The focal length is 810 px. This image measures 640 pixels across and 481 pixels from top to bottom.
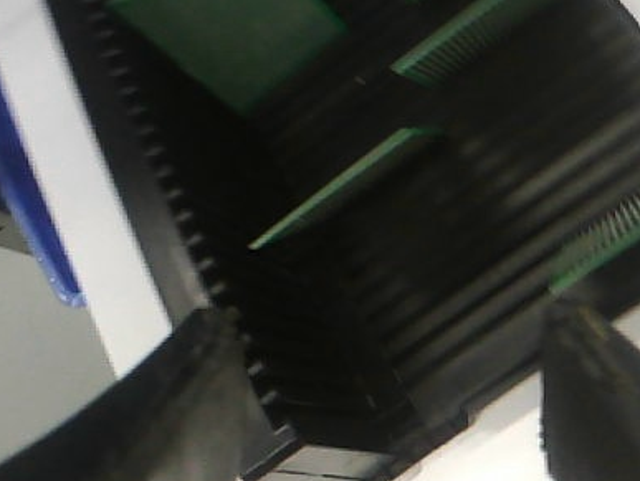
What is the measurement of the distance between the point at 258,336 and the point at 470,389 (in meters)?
0.079

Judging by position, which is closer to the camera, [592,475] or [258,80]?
[592,475]

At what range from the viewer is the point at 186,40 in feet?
1.050

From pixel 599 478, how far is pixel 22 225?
0.850m

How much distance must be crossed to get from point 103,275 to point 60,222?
0.039m

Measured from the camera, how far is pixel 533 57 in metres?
0.294

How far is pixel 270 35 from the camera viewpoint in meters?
0.328

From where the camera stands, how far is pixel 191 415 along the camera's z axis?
0.322 feet

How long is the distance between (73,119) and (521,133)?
23.4 centimetres

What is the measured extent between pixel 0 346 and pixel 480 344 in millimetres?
1252

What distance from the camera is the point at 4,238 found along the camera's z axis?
0.947m

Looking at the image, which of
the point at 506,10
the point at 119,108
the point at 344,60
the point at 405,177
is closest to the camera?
the point at 506,10

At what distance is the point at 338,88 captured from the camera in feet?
1.088

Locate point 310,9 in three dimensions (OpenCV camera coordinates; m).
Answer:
(-0.004, -0.094, 0.324)

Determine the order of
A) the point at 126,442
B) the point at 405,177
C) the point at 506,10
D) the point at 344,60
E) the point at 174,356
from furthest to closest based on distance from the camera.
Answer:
the point at 344,60 → the point at 405,177 → the point at 506,10 → the point at 174,356 → the point at 126,442

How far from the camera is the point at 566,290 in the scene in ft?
0.875

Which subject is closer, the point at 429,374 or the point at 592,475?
the point at 592,475

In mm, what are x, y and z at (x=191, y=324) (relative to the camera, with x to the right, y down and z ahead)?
(-18, 12, 115)

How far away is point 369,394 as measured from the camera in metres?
0.297

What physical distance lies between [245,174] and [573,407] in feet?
0.755

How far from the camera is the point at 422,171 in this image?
30.5 centimetres

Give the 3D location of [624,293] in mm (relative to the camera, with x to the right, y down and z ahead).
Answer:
(100, 18, 264)

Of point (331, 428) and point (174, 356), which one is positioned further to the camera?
point (331, 428)
